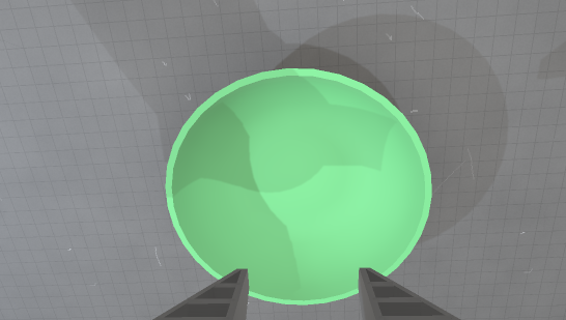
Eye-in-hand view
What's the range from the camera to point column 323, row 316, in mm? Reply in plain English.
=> The camera is separated from point column 323, row 316 by 277 mm.
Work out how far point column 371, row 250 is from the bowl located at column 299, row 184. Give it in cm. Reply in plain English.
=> The distance from point column 371, row 250 to the bowl located at column 299, row 184 is 5.2 cm.
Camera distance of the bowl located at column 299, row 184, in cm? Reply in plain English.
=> In this image, the depth of the bowl located at column 299, row 184 is roughly 23.7 cm.
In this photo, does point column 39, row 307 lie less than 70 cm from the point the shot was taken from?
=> yep
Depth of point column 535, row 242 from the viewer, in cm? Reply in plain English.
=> The camera sees point column 535, row 242 at a depth of 24.6 cm.
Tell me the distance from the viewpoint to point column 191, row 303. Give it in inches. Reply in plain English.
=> The z-distance from the camera to point column 191, row 303 is 4.7 in.
